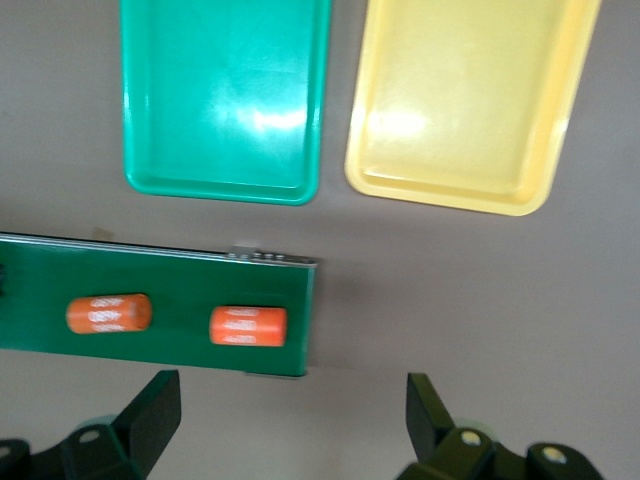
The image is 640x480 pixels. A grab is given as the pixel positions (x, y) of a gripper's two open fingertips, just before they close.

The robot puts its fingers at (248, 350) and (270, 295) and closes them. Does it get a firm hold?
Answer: Yes

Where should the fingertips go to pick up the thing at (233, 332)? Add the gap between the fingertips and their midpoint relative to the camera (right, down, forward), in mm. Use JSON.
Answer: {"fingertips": [[249, 347], [250, 299]], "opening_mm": 65, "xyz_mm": [-92, 104, 490]}

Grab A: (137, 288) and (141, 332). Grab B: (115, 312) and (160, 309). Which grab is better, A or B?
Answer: A

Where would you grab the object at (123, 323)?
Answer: [[104, 281], [105, 338]]

